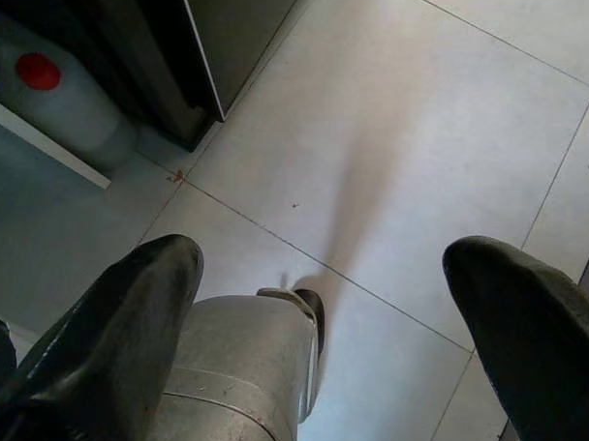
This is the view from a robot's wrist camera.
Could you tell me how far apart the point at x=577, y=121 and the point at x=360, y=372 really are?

63 cm

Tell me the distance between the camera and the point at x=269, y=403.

14 cm

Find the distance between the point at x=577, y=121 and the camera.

75 cm

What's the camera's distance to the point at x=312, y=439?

61 cm

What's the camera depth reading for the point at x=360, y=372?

63 cm

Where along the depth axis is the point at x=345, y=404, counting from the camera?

63 cm

